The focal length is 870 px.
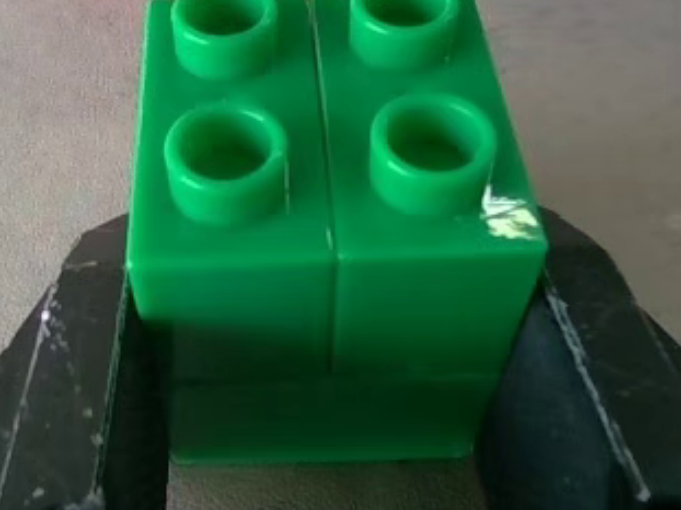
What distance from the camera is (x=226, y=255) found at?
0.070 meters

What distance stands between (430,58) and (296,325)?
29 mm

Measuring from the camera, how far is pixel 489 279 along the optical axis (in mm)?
73

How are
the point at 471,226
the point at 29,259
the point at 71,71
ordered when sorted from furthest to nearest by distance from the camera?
the point at 71,71
the point at 29,259
the point at 471,226

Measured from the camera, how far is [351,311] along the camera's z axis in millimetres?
75

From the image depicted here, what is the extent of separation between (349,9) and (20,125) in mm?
51

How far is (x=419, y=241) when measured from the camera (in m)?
0.071

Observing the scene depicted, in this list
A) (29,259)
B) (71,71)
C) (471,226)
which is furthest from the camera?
(71,71)

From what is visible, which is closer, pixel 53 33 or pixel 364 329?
pixel 364 329

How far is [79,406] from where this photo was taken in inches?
2.58

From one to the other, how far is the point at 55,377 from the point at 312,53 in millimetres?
40

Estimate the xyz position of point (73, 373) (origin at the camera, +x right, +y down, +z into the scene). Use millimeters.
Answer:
(-21, 9, 68)

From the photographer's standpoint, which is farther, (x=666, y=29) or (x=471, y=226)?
(x=666, y=29)

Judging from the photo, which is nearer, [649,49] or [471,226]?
[471,226]

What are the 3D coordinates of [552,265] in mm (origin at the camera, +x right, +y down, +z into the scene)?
(18, 1, 79)

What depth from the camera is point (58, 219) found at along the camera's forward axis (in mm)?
100

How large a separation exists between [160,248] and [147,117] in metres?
0.017

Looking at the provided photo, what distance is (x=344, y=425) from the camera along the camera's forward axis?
0.085 m

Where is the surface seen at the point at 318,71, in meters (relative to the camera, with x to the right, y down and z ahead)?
(-0.002, -0.018, 0.084)

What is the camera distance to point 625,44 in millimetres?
126

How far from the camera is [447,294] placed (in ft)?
0.244

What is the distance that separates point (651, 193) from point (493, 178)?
4.0cm
